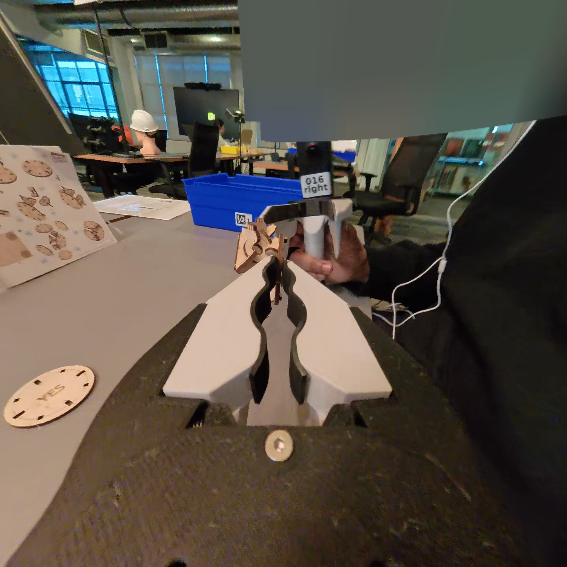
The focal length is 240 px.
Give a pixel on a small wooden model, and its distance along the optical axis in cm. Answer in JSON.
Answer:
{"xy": [256, 245], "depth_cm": 15.5}

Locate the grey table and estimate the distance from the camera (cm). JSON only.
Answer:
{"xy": [122, 291], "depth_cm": 31.9}

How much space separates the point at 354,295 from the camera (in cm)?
35.8

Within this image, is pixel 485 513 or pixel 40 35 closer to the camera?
pixel 485 513

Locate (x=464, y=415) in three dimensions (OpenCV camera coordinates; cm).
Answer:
(13.8, 10.1, 18.1)

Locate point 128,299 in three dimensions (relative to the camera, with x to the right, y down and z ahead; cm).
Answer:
(-20.0, 2.1, 30.6)

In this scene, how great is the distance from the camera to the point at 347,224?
0.920 ft

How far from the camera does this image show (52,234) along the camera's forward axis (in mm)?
359

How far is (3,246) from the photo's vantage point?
30.5 cm

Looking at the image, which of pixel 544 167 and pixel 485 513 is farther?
pixel 544 167

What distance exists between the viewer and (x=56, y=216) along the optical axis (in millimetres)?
370

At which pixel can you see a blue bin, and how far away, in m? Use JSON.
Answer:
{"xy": [239, 196], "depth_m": 0.510}

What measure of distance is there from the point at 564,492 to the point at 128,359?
0.31 m

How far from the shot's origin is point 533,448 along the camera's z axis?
0.14 meters

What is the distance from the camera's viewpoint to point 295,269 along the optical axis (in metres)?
0.12

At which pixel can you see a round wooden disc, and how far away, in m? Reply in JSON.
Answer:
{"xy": [49, 395], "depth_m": 0.186}

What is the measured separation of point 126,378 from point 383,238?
2757 millimetres

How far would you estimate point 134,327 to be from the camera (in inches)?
10.32

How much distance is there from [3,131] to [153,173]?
8.407 ft

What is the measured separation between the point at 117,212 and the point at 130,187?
234.7 cm
